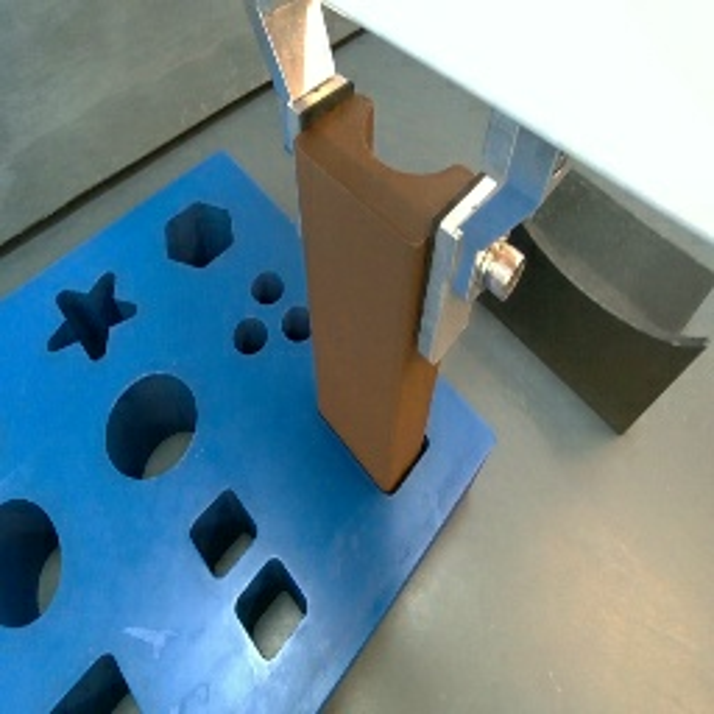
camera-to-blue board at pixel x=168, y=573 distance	177 millimeters
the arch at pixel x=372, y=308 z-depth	136 millimeters
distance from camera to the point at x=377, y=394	159 millimeters
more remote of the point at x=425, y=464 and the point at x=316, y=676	The point at x=425, y=464
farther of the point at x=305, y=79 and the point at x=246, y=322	The point at x=246, y=322
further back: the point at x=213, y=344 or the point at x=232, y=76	The point at x=232, y=76
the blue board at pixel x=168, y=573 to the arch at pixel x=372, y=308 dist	119 millimeters
